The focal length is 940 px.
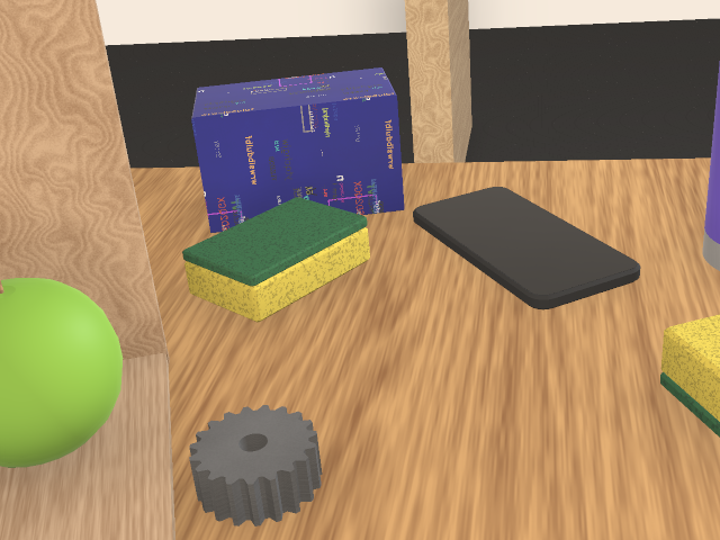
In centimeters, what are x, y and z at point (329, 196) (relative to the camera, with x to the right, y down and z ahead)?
(-2.0, -4.7, 59.1)

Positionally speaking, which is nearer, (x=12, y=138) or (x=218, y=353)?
(x=12, y=138)

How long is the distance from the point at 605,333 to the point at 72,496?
0.252 meters

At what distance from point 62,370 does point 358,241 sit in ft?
0.707

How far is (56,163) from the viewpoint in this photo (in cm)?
40.4

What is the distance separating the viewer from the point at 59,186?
408 mm

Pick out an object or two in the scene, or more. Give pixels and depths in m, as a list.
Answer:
- sponge (277,258): 0.490 m
- box (298,144): 0.574 m
- gear (255,465): 0.350 m
- phone (525,248): 0.520 m

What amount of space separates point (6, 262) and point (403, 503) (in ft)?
0.679

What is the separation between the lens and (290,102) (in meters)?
0.571

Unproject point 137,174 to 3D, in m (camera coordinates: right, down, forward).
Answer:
(-0.167, -0.071, 0.703)

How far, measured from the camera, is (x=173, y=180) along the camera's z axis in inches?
27.00

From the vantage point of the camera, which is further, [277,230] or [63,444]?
[277,230]

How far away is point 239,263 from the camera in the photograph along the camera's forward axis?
0.488 m

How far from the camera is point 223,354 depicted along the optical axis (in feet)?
1.513

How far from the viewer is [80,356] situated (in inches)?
14.02

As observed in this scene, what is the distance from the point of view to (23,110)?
0.391 meters

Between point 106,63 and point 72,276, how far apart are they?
0.327 ft

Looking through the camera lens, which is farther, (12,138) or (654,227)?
(654,227)
